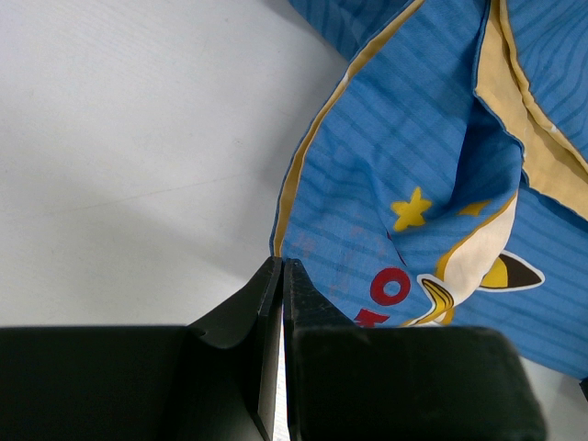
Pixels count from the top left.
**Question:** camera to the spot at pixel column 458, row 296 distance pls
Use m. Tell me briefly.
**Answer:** Somewhere near 0.205 m.

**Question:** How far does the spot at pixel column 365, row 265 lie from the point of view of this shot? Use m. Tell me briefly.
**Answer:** Looks like 0.208 m.

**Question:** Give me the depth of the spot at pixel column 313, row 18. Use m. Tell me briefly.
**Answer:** Roughly 0.219 m.

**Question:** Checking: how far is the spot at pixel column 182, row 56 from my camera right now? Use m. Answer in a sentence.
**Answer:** That's 0.222 m.

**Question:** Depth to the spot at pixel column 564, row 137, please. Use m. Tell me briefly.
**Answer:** Depth: 0.221 m.

